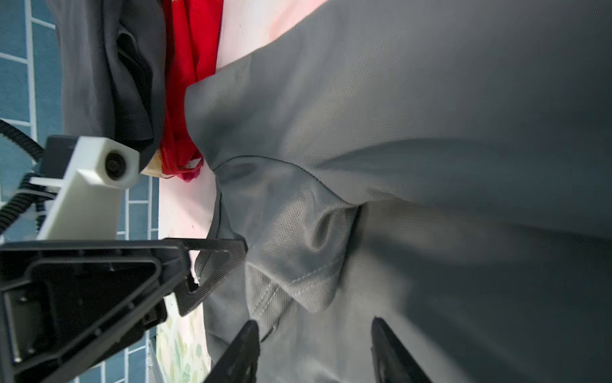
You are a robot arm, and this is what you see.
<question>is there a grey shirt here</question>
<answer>Yes.</answer>
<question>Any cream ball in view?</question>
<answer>No.</answer>
